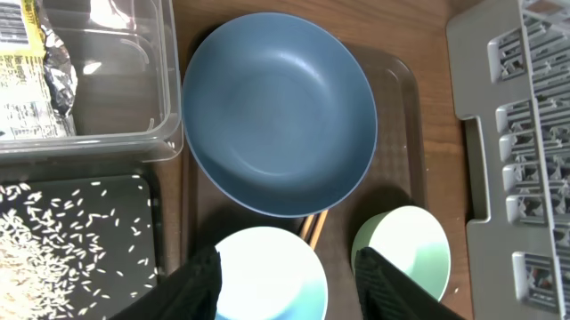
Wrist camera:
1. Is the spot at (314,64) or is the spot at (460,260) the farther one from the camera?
spot at (460,260)
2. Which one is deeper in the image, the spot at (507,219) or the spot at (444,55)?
spot at (444,55)
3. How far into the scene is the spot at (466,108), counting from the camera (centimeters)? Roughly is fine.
43
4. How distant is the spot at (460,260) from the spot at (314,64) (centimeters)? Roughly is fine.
34
